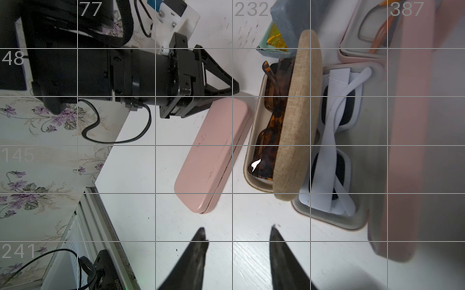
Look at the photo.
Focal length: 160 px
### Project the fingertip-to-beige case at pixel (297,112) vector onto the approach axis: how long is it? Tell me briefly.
Approximately 2.9 inches.

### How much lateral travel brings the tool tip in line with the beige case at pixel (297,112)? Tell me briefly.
Looks like 2.2 inches to the right.

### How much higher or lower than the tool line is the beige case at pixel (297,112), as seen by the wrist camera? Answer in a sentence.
Move 1.9 inches up.

